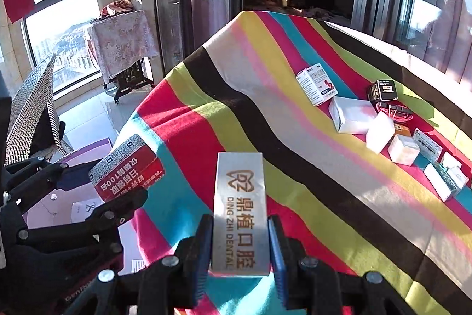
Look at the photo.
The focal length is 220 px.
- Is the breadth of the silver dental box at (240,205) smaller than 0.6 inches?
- No
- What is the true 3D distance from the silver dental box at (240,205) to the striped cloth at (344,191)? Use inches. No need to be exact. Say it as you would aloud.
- Eight inches
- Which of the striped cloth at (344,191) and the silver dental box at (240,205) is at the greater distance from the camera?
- The striped cloth
